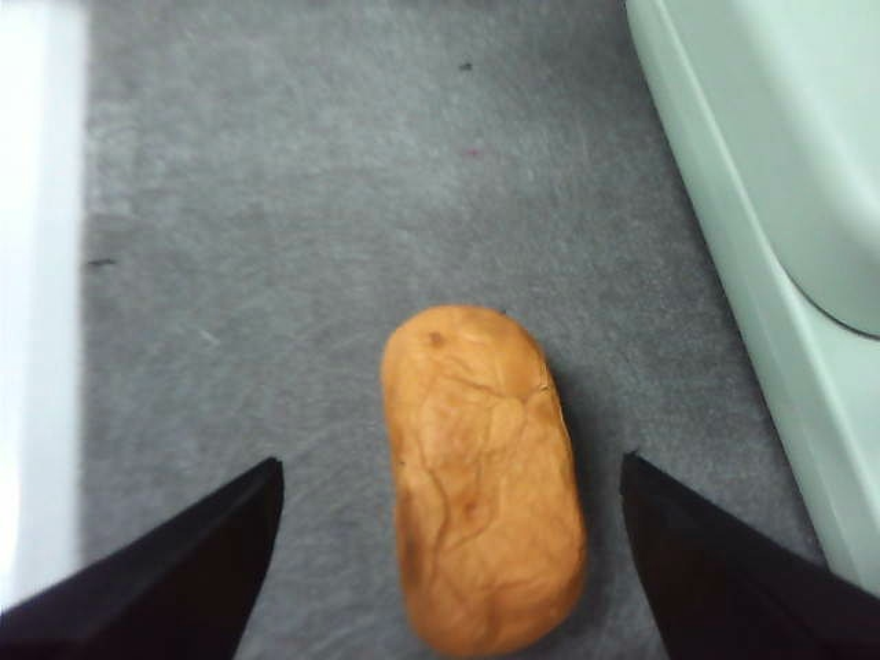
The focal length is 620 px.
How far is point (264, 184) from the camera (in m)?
0.23
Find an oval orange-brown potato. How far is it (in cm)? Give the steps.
Position in the image: (487, 514)
Edge pixels: (397, 486), (573, 470)
Size in pixels = sqrt((573 - 397)^2 + (486 - 470)^2) = 177 px
Real size ≈ 4.4 cm
Distance = focal length * real size / size in pixels = 620 * 4.4 / 177 = 15.4 cm
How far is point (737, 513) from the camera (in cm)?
19.1
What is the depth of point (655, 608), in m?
0.11
